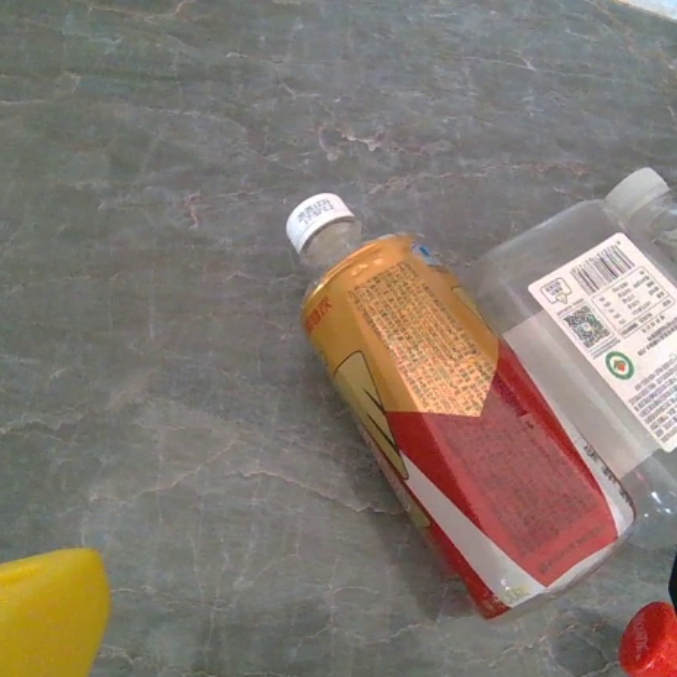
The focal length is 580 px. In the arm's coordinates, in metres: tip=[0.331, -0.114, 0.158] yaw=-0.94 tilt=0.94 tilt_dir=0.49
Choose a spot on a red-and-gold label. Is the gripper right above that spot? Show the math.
Red-and-gold label: at (461, 424)
Going straight down, the gripper lands at: (325, 611)
Error right in the image ≈ 0.039 m
Error up in the image ≈ 0.056 m
Image right, in the arm's axes = (cos(yaw), sin(yaw)) = (cos(-0.94), sin(-0.94)) = (0.590, -0.808)
Image up, in the arm's axes = (-sin(yaw), cos(yaw)) = (0.808, 0.590)
Move = error right × image right + error up × image up = 0.039 × (0.590, -0.808) + 0.056 × (0.808, 0.590) = (0.068, 0.002) m
New position = tip + move = (0.331, -0.114) + (0.068, 0.002) = (0.399, -0.112) m
Length of the move = √(0.068² + 0.002²) = 0.068 m
Lined up (within 0.02 m)? 0.068 ≥ 0.02, so no
